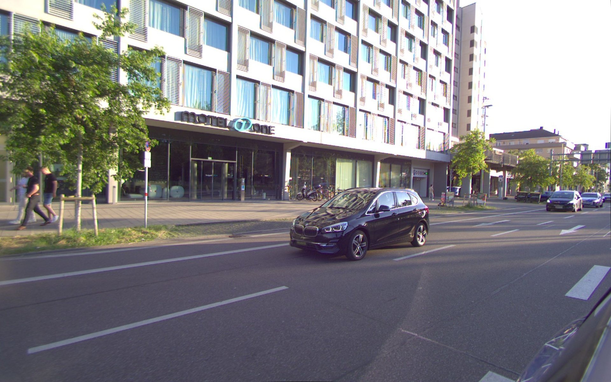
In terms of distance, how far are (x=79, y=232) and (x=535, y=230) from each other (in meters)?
15.0

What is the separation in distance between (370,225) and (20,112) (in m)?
8.02

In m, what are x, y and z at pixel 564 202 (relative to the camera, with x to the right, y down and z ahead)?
(20.22, 1.09, 24.25)

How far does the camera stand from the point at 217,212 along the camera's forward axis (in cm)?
1449

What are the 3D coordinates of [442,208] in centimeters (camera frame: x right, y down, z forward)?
(1043, 148, 2329)

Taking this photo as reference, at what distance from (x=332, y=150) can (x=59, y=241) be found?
71.9 ft

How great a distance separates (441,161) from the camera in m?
38.5

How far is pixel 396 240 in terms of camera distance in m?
8.04

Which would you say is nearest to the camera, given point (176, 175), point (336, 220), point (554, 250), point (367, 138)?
point (336, 220)

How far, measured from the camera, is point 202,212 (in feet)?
46.6

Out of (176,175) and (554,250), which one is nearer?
(554,250)

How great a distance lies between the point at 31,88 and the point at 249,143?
1488cm

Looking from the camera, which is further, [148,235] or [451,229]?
[451,229]

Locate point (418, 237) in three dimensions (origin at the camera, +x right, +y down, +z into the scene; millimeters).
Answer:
(3130, 1295, 8459)

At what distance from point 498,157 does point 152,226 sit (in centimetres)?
4754

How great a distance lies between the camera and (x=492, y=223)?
1409cm

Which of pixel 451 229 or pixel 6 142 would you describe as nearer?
pixel 6 142

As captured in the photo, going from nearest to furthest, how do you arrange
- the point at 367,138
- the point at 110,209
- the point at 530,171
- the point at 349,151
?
the point at 110,209 < the point at 367,138 < the point at 349,151 < the point at 530,171

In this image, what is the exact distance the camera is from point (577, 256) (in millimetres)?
7202

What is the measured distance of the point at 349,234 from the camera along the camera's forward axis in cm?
663

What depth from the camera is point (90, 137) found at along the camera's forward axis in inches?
334

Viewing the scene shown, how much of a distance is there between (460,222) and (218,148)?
47.9 meters

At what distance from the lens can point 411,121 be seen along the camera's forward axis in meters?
31.6
